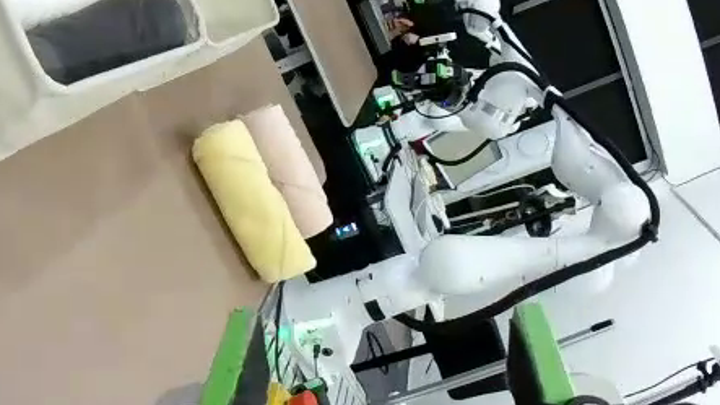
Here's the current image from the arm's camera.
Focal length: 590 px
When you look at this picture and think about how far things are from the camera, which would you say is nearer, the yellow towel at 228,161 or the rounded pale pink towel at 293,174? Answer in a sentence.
The nearer one is the yellow towel.
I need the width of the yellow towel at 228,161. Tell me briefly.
Looks like 7 centimetres.
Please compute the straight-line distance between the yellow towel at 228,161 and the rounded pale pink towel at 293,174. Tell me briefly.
Best guess: 19 centimetres.
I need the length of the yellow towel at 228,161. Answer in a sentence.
I'd guess 21 centimetres.
